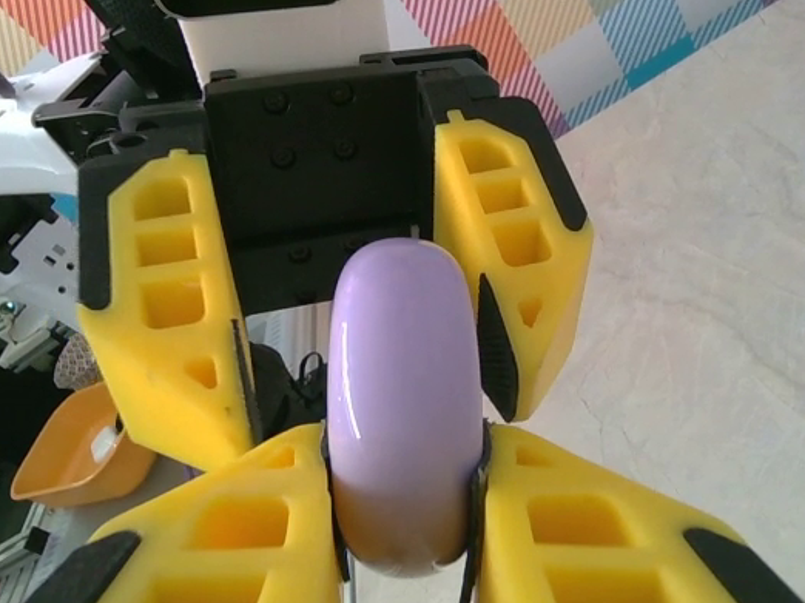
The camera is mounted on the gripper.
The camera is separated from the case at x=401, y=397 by 7.2 centimeters.
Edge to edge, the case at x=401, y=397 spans 1.9 centimeters.
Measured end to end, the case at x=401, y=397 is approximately 4.2 centimeters.
